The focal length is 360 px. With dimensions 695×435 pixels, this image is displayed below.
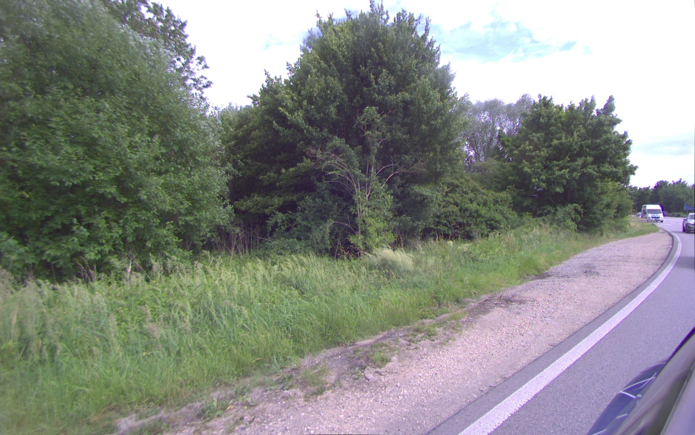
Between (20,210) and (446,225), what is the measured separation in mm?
16878

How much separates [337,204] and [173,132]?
6.21 meters

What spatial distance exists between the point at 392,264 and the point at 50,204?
6603 mm

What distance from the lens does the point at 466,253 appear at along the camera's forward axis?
1133cm

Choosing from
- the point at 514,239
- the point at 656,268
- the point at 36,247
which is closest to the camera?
the point at 36,247

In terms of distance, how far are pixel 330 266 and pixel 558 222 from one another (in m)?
19.2

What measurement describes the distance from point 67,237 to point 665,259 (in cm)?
1771

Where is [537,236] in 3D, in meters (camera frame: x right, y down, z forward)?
(9.26, 1.04, 17.07)

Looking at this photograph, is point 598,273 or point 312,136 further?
point 312,136

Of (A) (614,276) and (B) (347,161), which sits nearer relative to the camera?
(A) (614,276)

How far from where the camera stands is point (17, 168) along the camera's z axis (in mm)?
6898

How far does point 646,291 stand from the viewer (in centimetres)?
707

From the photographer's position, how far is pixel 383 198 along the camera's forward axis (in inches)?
473

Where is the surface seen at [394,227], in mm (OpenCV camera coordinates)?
(1834, 497, 12810)

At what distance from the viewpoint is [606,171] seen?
23209 millimetres

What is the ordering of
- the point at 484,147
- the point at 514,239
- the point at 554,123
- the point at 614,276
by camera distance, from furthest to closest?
1. the point at 484,147
2. the point at 554,123
3. the point at 514,239
4. the point at 614,276

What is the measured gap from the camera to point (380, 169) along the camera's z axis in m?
13.6

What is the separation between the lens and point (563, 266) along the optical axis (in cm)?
1186

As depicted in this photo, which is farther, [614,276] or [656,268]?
[656,268]

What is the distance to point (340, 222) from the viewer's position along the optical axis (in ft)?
41.2

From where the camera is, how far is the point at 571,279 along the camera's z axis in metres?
9.14

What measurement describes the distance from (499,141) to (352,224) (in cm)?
3283

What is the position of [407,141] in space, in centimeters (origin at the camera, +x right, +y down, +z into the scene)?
(232, -246, 1286)
